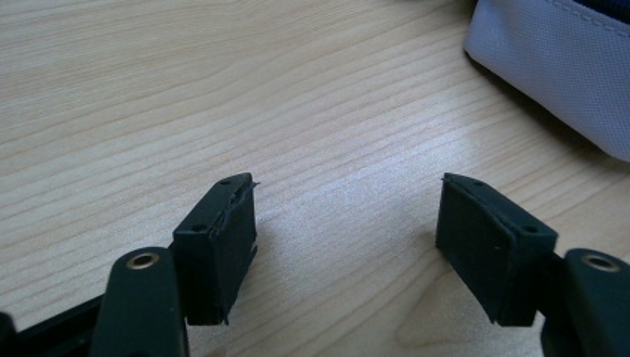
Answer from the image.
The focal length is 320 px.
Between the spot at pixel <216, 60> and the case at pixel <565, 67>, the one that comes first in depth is the case at pixel <565, 67>.
